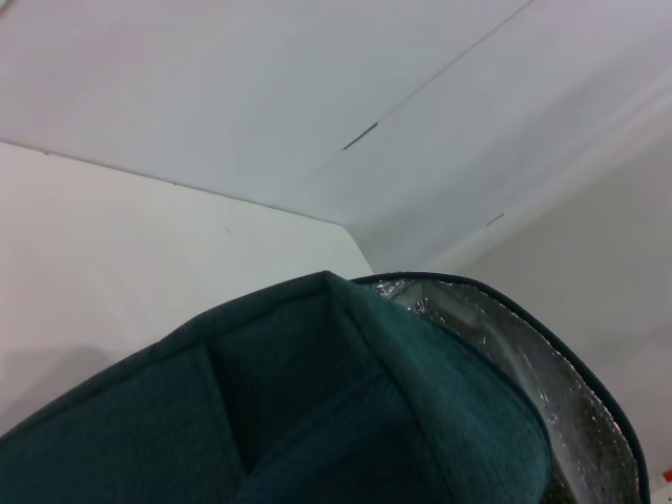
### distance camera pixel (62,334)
Roughly 34 cm from the viewpoint.

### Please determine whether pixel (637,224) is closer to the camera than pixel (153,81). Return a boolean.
false

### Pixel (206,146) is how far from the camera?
It's about 51 cm away.

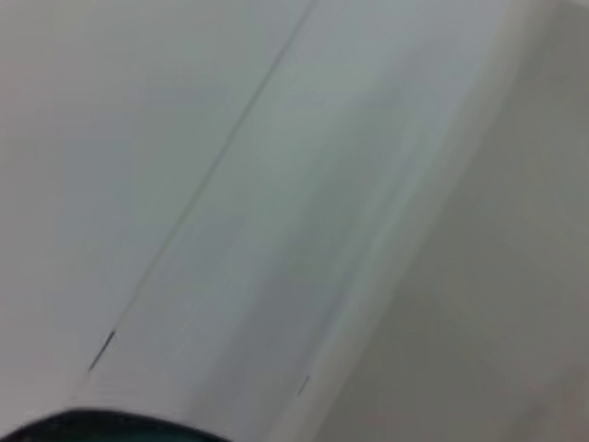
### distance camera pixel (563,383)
Roughly 162 cm from the viewpoint.

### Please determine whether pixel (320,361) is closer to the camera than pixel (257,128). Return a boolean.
false

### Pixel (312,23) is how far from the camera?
It's about 76 cm away.

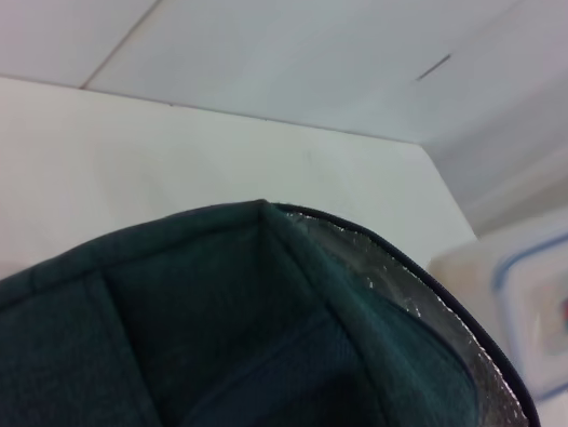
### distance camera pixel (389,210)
Roughly 77 cm from the viewpoint.

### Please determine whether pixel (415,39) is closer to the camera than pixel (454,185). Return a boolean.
true

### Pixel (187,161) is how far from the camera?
It's about 54 cm away.

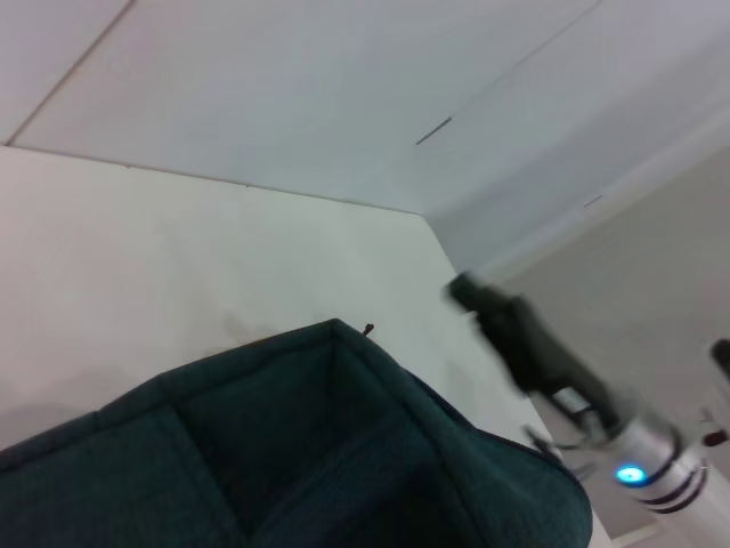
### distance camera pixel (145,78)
Roughly 42 cm from the viewpoint.

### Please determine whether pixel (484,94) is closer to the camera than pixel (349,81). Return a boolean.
false

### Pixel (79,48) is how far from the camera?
It's about 37 cm away.

